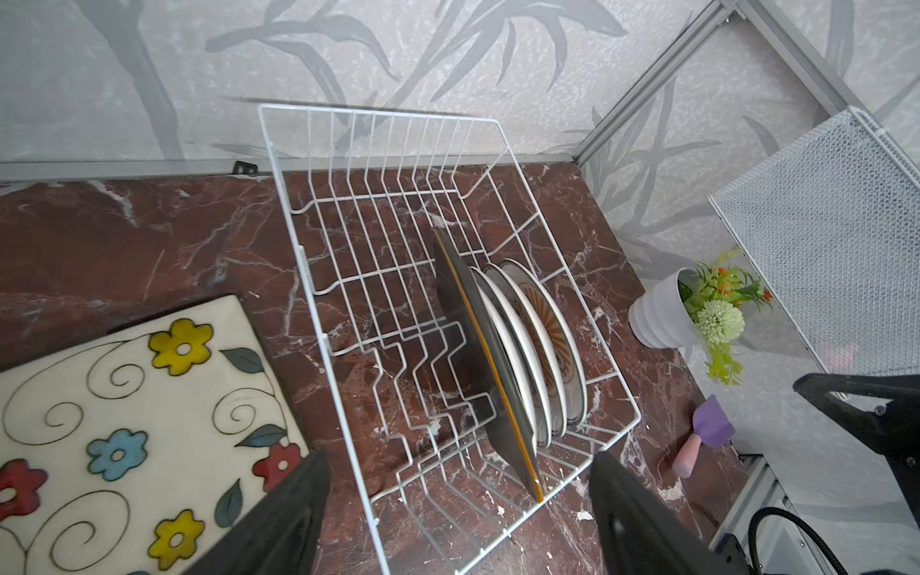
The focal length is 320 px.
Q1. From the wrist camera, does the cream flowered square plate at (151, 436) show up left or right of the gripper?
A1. Hmm, left.

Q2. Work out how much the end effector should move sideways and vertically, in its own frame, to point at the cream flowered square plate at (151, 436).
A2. It's 26.1 centimetres left and 14.4 centimetres down in the gripper's frame.

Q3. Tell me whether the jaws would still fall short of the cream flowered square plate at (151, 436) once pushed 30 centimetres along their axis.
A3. no

